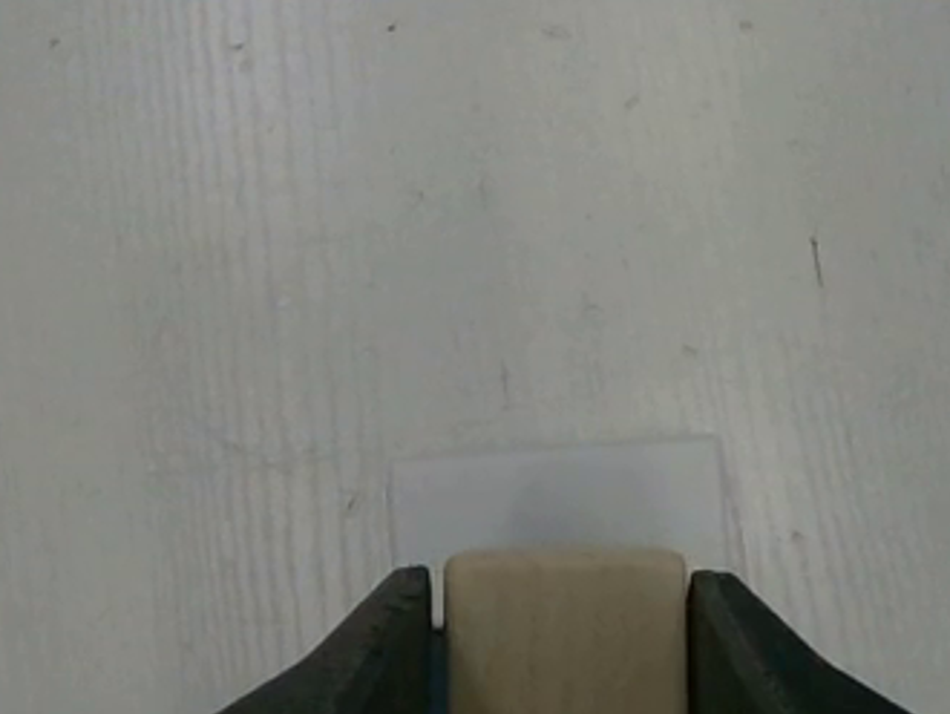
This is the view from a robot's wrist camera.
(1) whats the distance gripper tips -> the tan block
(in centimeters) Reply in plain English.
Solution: Right now, the tan block is 1.6 cm from the gripper tips.
